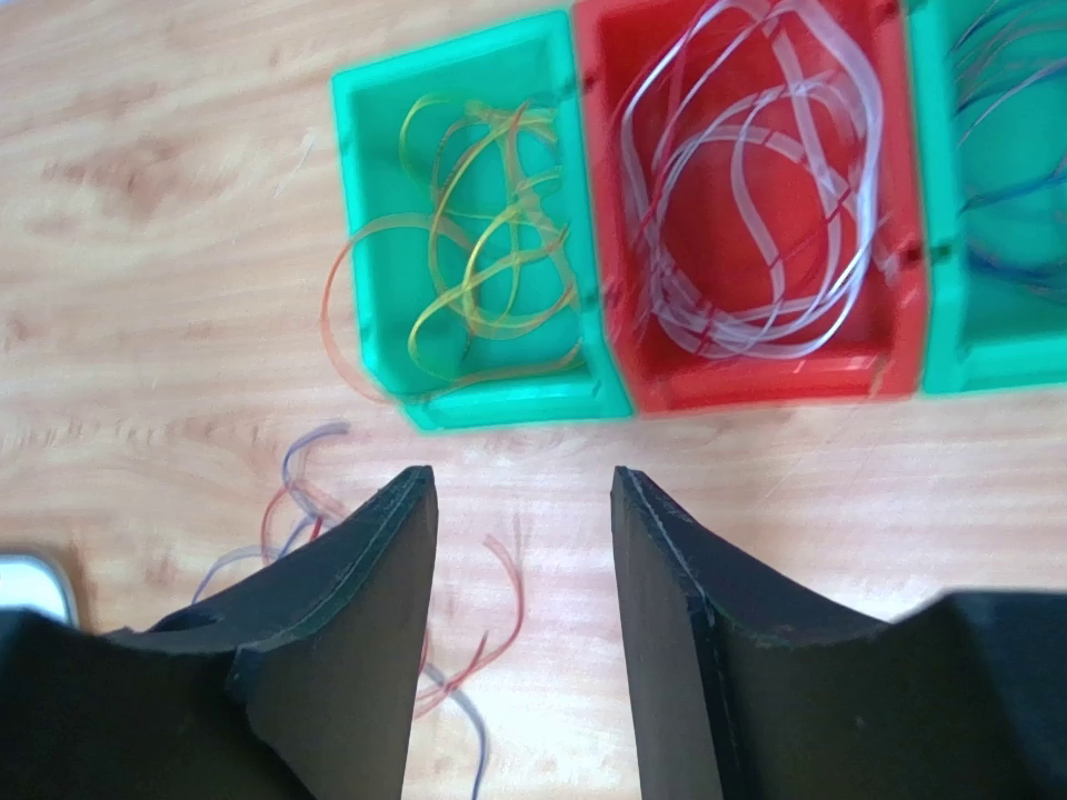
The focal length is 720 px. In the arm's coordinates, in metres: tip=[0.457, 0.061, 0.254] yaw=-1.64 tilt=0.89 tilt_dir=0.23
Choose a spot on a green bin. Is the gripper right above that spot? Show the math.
Green bin: at (359, 216)
Where the gripper would land: (677, 416)
Error right in the picture ≈ -0.141 m
Error up in the picture ≈ 0.095 m
Picture right, in the arm's axes = (cos(yaw), sin(yaw)) = (cos(-1.64), sin(-1.64)) = (-0.069, -0.998)
Picture up, in the arm's axes = (-sin(yaw), cos(yaw)) = (0.998, -0.069)
Move = error right × picture right + error up × picture up = -0.141 × (-0.069, -0.998) + 0.095 × (0.998, -0.069) = (0.105, 0.134) m
Goal = tip + move = (0.457, 0.061) + (0.105, 0.134) = (0.562, 0.195) m
Length of the move = √(0.105² + 0.134²) = 0.170 m
Lined up (within 0.02 m)? 0.170 ≥ 0.02, so no
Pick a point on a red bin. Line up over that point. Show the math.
Red bin: at (756, 381)
Where the gripper would land: (677, 416)
Error right in the picture ≈ 0.036 m
Error up in the picture ≈ 0.016 m
Picture right, in the arm's axes = (cos(yaw), sin(yaw)) = (cos(-1.64), sin(-1.64)) = (-0.069, -0.998)
Picture up, in the arm's axes = (-sin(yaw), cos(yaw)) = (0.998, -0.069)
Move = error right × picture right + error up × picture up = 0.036 × (-0.069, -0.998) + 0.016 × (0.998, -0.069) = (0.013, -0.037) m
Goal = tip + move = (0.457, 0.061) + (0.013, -0.037) = (0.470, 0.024) m
Length of the move = √(0.013² + (-0.037)²) = 0.039 m
Lined up before moving (within 0.02 m)? 0.039 ≥ 0.02, so no
